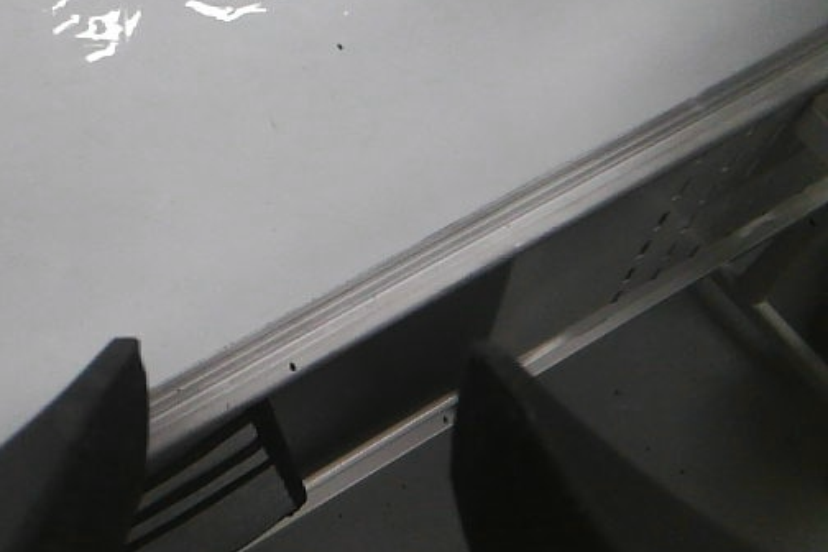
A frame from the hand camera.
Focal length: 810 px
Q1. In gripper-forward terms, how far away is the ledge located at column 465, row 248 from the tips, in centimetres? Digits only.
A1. 14.2

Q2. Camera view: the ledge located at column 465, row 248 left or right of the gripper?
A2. right

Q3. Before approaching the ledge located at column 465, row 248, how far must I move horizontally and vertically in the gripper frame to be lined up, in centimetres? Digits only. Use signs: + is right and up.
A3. 5.6, -4.7

